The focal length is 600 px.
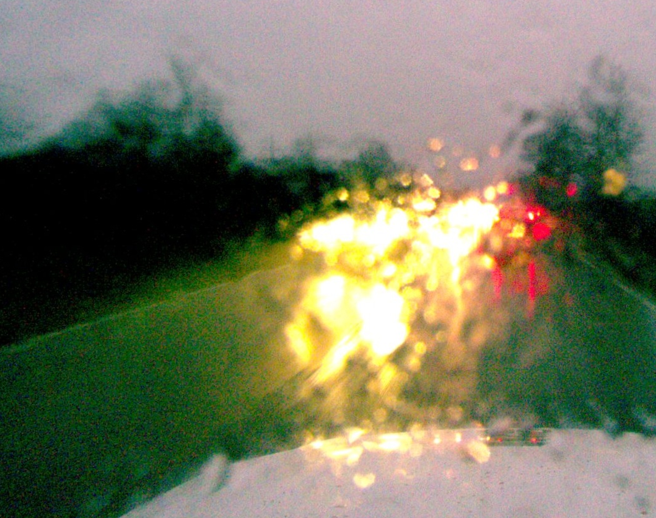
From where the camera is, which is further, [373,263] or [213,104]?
[213,104]

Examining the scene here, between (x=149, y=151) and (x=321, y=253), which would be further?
(x=149, y=151)

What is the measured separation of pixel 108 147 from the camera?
19003 mm

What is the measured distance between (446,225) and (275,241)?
60.6 ft

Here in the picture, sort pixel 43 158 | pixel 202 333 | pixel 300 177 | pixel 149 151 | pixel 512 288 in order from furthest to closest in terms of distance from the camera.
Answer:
1. pixel 300 177
2. pixel 149 151
3. pixel 512 288
4. pixel 43 158
5. pixel 202 333

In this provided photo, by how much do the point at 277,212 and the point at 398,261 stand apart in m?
12.3

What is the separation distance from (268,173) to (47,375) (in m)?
24.9

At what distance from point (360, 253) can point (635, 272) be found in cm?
771

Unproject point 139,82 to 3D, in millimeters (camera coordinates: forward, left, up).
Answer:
(21123, 5686, 5623)

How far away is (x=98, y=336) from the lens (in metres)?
8.40

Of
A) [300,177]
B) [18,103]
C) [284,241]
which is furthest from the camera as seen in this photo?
[300,177]

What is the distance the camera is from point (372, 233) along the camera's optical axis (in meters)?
17.2

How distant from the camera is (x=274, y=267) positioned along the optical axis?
15950mm

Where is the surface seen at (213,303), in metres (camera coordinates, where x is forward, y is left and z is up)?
(10.59, 1.68, -0.67)

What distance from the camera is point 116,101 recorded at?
19830mm

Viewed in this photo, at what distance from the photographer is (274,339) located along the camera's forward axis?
7.40 m

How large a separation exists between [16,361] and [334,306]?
12.5 ft

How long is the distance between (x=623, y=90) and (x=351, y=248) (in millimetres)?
20419

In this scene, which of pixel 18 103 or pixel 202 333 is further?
pixel 18 103

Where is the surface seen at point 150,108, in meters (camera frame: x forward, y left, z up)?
(21.51, 5.45, 4.90)

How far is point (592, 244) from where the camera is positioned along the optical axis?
62.1ft

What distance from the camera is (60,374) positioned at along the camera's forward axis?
6607 millimetres

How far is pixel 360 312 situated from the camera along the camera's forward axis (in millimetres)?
8926
